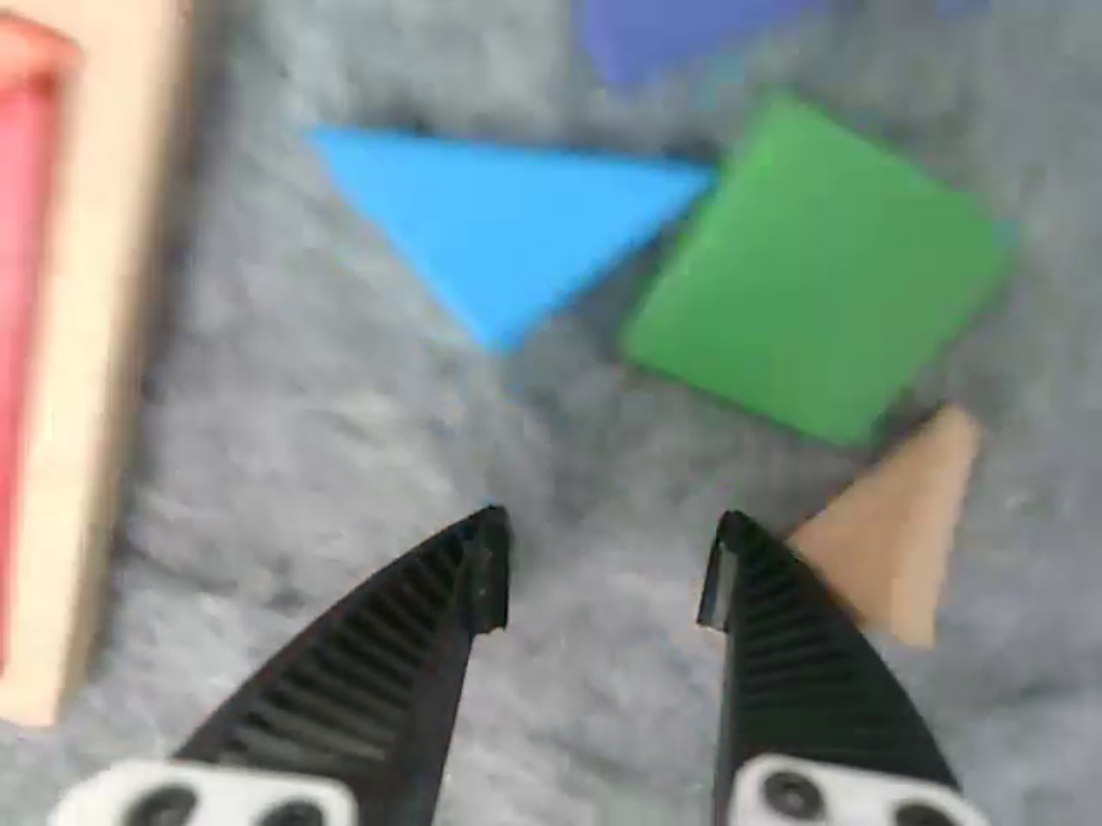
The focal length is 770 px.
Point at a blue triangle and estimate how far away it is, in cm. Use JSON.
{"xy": [515, 215], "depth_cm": 9.1}
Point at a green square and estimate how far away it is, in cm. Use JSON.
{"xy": [818, 276], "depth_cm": 9.6}
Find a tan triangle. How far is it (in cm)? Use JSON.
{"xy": [889, 525], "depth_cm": 10.3}
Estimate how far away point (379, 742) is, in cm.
8.1
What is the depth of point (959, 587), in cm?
12.6
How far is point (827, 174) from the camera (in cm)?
9.0
